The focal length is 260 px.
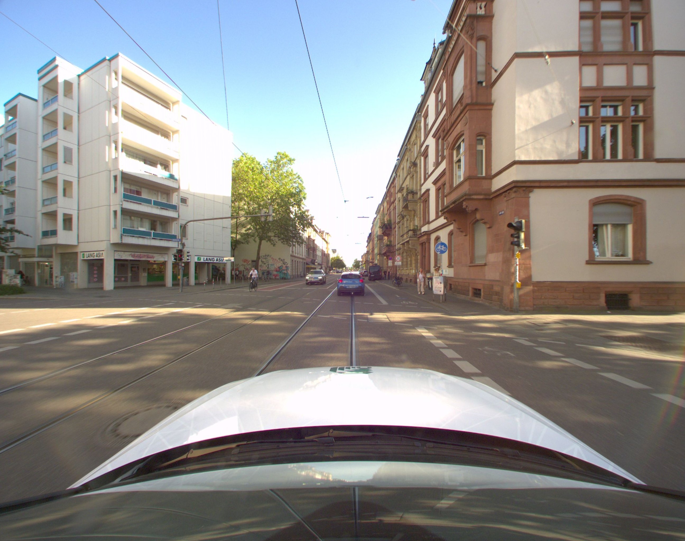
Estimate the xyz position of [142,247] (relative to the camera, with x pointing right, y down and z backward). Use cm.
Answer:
(-1806, -189, -2265)

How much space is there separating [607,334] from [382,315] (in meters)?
5.83

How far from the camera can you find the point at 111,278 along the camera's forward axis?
2062 cm

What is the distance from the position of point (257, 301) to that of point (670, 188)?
17.6 meters

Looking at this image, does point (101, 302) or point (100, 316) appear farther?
point (101, 302)

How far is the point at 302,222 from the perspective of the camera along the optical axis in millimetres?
39699

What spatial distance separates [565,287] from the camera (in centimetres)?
963

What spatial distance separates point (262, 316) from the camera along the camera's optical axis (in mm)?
8467

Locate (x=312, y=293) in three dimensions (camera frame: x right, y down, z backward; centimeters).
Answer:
(-239, 164, -1744)

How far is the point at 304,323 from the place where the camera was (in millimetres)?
7553

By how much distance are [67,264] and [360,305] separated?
95.0 feet

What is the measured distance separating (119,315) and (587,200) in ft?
57.1

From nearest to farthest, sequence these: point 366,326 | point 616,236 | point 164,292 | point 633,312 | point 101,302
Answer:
point 366,326
point 633,312
point 616,236
point 101,302
point 164,292

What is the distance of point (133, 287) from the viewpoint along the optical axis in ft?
78.3

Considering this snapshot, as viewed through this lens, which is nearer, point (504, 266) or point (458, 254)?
point (504, 266)

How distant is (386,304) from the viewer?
11936 millimetres

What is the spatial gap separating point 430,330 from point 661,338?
17.1 ft

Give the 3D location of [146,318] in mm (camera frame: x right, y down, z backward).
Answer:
(-6389, 1559, -8152)

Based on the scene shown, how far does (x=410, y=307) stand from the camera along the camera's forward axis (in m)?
11.0

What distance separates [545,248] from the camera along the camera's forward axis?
32.1 feet

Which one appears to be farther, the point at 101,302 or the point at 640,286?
the point at 101,302

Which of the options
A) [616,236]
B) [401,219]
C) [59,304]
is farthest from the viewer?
[401,219]

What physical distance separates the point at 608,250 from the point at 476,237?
4.93m
